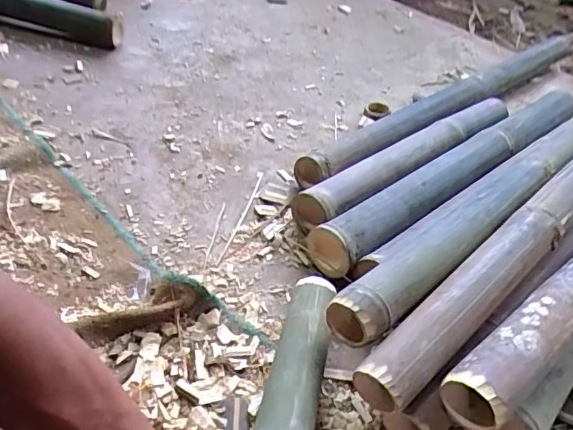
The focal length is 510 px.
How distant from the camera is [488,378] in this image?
0.548 metres

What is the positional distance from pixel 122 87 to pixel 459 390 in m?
0.825

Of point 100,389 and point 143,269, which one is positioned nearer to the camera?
point 100,389

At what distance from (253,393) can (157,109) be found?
611mm

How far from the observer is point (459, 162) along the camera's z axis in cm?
95.7

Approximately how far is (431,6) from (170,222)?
2046 millimetres

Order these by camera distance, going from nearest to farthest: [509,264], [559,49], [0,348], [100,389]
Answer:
[0,348], [100,389], [509,264], [559,49]

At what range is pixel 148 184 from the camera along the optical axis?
862 millimetres

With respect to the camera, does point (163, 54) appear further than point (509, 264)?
Yes

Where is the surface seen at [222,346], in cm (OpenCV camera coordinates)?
(-8.3, 17.0, 65.4)

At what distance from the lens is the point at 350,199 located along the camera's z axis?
84.5 centimetres

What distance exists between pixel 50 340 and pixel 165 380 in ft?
1.000

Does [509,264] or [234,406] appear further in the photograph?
[509,264]

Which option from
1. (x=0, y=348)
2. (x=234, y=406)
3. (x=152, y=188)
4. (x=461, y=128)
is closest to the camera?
(x=0, y=348)

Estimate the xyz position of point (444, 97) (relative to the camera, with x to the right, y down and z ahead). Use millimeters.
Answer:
(343, -255, 1141)

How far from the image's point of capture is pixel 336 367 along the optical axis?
2.192 ft

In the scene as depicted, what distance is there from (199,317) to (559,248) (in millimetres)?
521

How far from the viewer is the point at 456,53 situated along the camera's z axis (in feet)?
4.863

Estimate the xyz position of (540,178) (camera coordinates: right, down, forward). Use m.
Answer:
(0.399, -0.058, 0.836)

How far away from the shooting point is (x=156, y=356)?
62.2 centimetres

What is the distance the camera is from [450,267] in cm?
67.4

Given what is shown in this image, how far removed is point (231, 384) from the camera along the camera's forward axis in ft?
2.019

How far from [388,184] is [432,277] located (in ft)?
0.869
